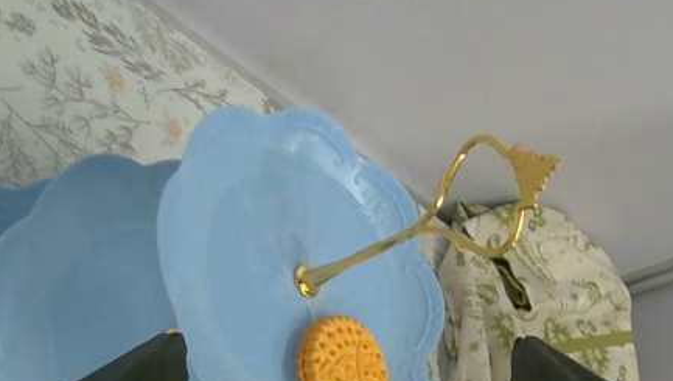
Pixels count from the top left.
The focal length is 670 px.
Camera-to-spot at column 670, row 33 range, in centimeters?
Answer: 64.0
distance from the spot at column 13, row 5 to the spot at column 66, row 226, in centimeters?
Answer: 25.5
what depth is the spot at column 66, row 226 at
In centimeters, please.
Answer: 31.6
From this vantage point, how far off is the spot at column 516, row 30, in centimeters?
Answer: 64.4
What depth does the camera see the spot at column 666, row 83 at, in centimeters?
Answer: 69.0
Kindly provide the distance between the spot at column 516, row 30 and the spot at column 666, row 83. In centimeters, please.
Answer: 18.0
